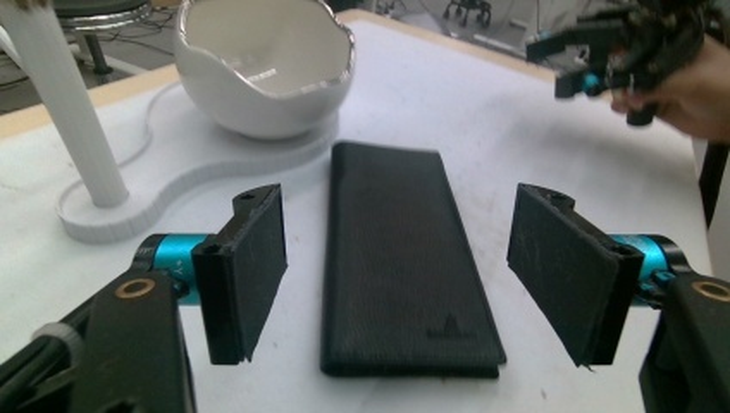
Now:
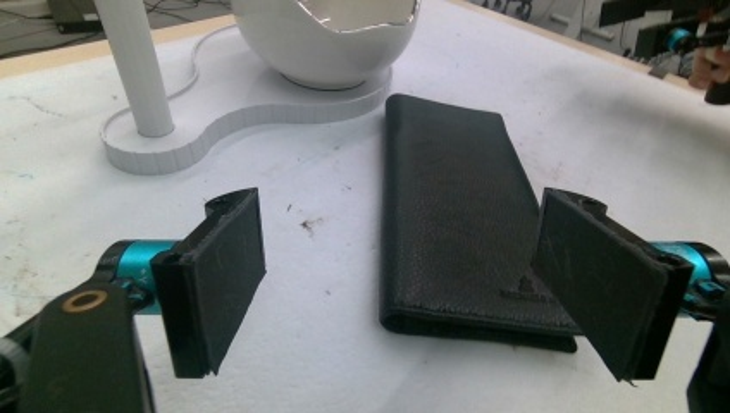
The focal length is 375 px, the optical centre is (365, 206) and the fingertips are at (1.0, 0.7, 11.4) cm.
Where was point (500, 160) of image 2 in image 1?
[435, 199]
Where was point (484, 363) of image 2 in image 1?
[416, 399]
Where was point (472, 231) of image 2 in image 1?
[405, 276]
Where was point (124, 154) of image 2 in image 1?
[80, 228]
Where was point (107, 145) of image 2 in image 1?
[63, 220]
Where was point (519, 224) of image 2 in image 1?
[449, 264]
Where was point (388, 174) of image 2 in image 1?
[330, 225]
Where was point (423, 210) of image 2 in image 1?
[360, 260]
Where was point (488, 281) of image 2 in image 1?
[416, 323]
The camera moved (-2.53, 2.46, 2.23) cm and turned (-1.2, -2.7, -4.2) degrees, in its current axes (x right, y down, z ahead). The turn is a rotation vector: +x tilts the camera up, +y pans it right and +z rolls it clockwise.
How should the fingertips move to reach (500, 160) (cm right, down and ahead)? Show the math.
Match in image 1: (435, 199)
Lens distortion: small
With the camera's turn undone = (435, 199) rotated by (1.2, 2.7, 4.2) degrees = (454, 197)
Shift in x = 454 − 500 = -46 px
Pixels from centre = 454 − 365 = 89 px
Depth = (focal length × move right − pixels from centre × move ahead) / shift = (375 × (-2.53) − 89 × 2.23) / (-46) = (-948.75 − 198.47) / (-46) = -1147.22 / (-46) = 24.9 cm
Right of the camera = (x − centre x) × depth / focal length = (500 − 365) × 24.9 / 375 = 9.0 cm
Down from the camera = (y − centre y) × depth / focal length = (160 − 206) × 24.9 / 375 = -3.1 cm
Offset = (right, down, depth) − fingertips = (9.0, -3.1, 24.9) − (1.0, 0.7, 11.4) = (8.0, -3.8, 13.5) cm
Between the fingers? no
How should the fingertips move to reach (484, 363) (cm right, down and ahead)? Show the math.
Match in image 1: (416, 399)
Lens distortion: small
With the camera's turn undone = (416, 399) rotated by (1.2, 2.7, 4.2) degrees = (419, 394)
Shift in x = 419 − 484 = -65 px
Pixels from centre = 419 − 365 = 54 px
Depth = (focal length × move right − pixels from centre × move ahead) / shift = (375 × (-2.53) − 54 × 2.23) / (-65) = (-948.75 − 120.42) / (-65) = -1069.17 / (-65) = 16.4 cm
Right of the camera = (x − centre x) × depth / focal length = (484 − 365) × 16.4 / 375 = 5.2 cm
Down from the camera = (y − centre y) × depth / focal length = (363 − 206) × 16.4 / 375 = 6.9 cm
Offset = (right, down, depth) − fingertips = (5.2, 6.9, 16.4) − (1.0, 0.7, 11.4) = (4.2, 6.2, 5.0) cm
Between the fingers? no
